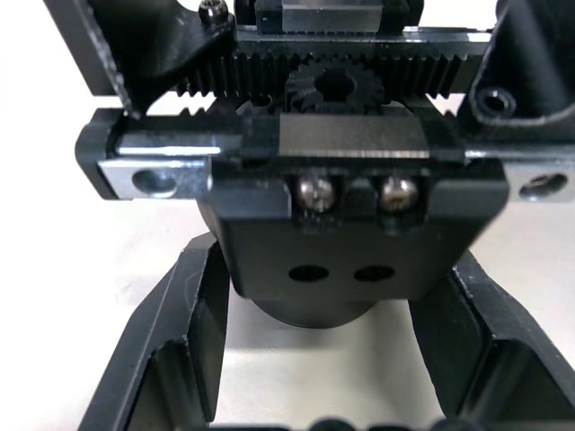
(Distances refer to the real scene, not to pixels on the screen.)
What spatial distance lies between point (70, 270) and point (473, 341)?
0.365 feet

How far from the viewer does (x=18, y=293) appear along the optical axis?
0.344 ft

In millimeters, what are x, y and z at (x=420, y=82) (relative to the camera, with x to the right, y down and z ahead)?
(25, -25, 66)

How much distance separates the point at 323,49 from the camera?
0.201ft

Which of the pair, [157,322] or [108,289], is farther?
[108,289]

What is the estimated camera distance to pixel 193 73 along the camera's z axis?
0.062 m

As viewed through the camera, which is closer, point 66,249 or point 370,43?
point 370,43

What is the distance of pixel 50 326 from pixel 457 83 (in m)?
0.120

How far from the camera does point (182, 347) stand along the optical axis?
59mm

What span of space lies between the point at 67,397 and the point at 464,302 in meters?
0.099

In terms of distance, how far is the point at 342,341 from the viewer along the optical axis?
0.317ft

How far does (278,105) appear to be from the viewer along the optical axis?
0.067 m

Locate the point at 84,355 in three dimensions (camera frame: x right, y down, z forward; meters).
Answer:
(-0.056, 0.039, 0.096)

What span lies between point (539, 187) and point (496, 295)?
0.069ft

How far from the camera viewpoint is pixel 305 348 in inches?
3.79

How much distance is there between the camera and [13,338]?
0.098m

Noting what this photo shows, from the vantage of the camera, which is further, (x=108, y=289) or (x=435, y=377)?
(x=108, y=289)

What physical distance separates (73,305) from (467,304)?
0.104 metres

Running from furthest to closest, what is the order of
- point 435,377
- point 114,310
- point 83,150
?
point 114,310 > point 435,377 > point 83,150

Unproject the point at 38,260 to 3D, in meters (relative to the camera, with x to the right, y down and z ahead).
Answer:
(-0.080, 0.015, 0.111)

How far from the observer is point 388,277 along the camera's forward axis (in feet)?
0.201

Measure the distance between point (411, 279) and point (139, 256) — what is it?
84 millimetres

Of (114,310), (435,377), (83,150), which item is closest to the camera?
(83,150)
